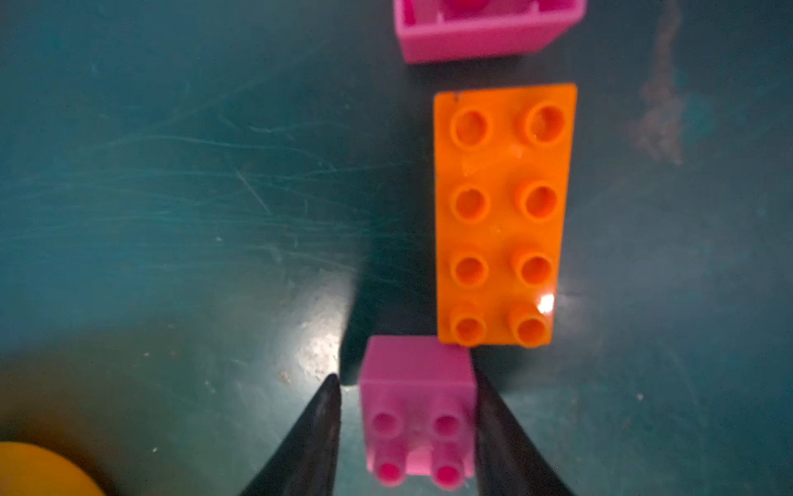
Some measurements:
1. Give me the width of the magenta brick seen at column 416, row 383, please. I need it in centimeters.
Roughly 3.1 centimeters.
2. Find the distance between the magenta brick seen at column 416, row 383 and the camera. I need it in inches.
Somewhere near 2.9 inches.
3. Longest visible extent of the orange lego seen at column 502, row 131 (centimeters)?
It comes to about 6.1 centimeters.
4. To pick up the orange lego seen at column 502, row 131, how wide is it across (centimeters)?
Around 3.1 centimeters, I'd say.
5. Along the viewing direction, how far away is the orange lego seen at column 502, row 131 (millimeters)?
It's about 65 millimeters away.
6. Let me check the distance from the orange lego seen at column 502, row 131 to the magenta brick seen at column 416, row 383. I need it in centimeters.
roughly 6.3 centimeters
